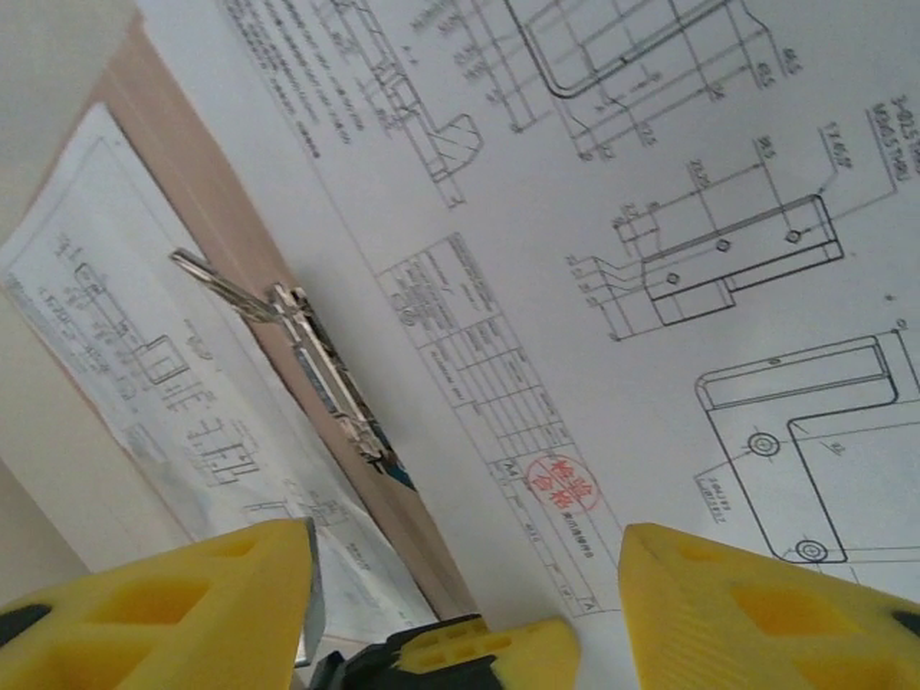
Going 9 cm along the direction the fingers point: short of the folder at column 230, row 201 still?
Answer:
yep
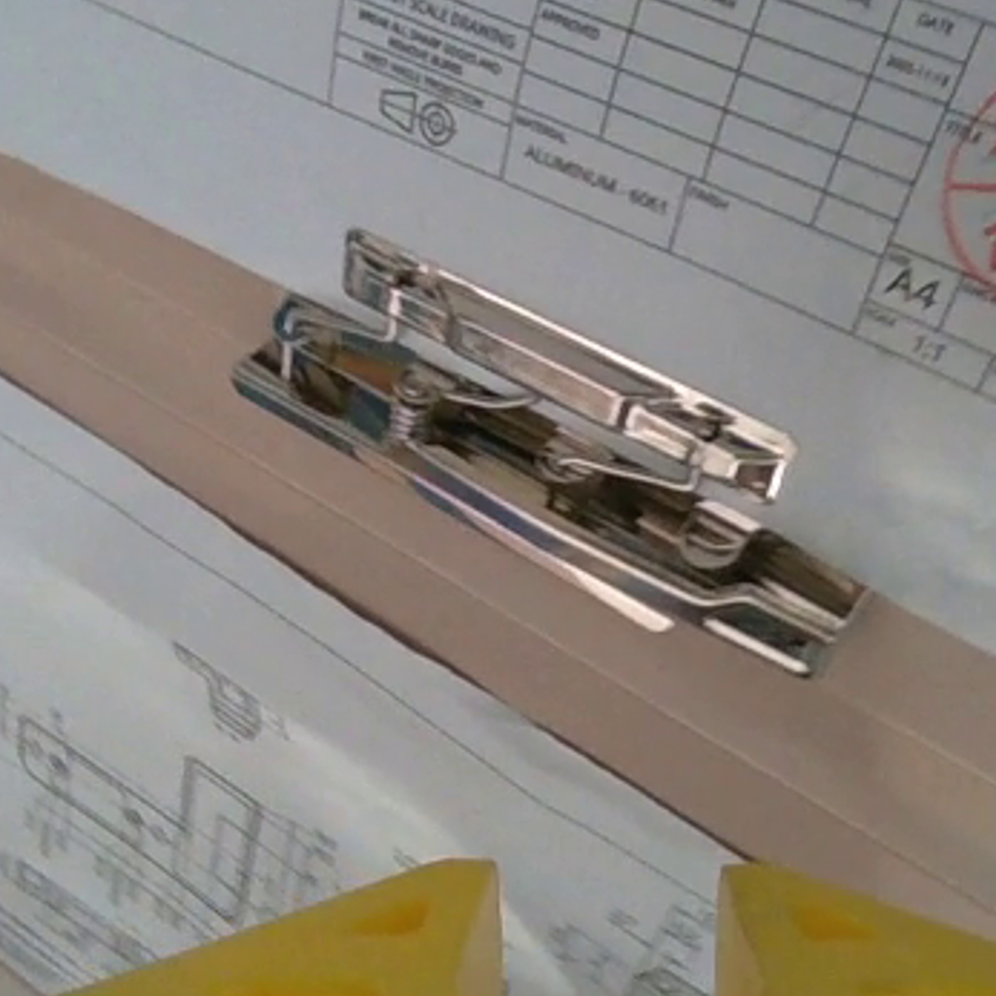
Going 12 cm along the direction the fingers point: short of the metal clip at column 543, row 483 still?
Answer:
nope
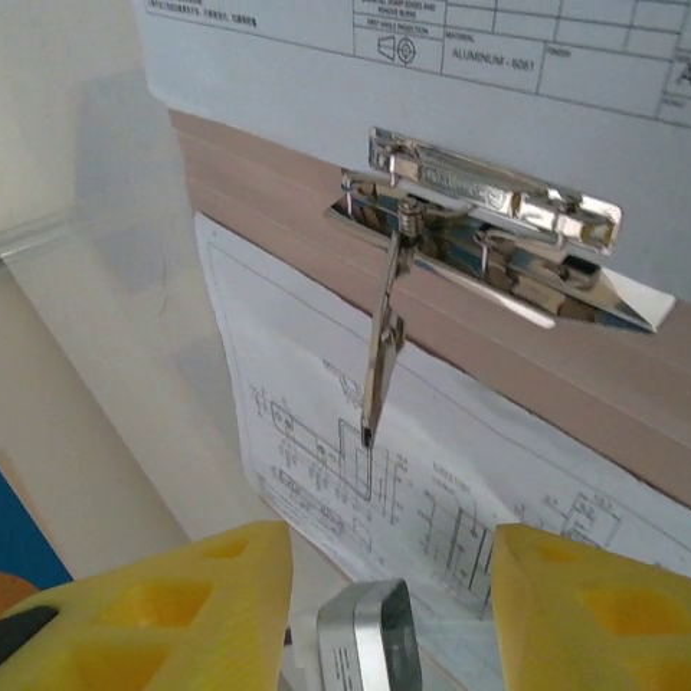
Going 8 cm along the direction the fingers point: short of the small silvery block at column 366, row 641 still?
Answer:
nope
